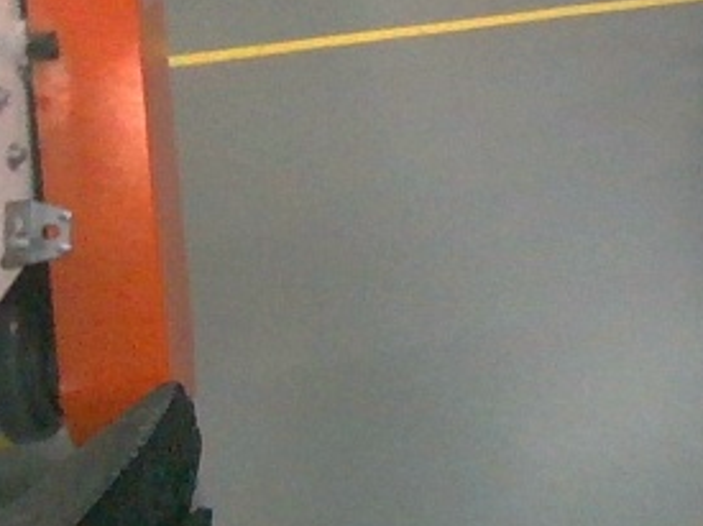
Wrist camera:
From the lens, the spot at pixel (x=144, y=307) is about 34.3 in away.
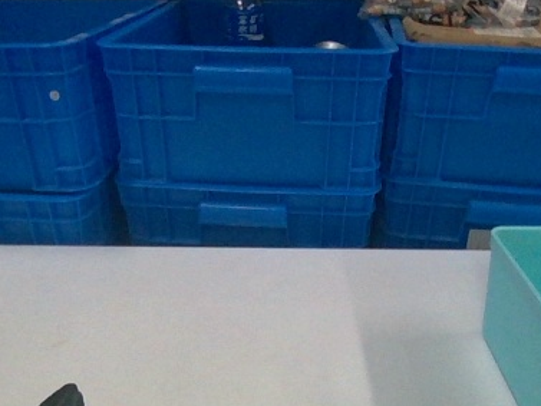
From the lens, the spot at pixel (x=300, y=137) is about 25.7 in away.
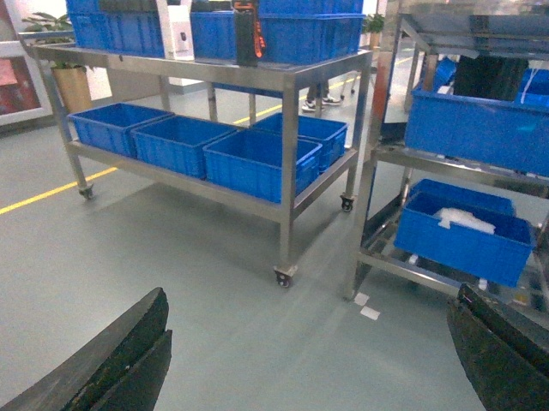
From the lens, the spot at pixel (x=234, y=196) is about 57.4 in away.
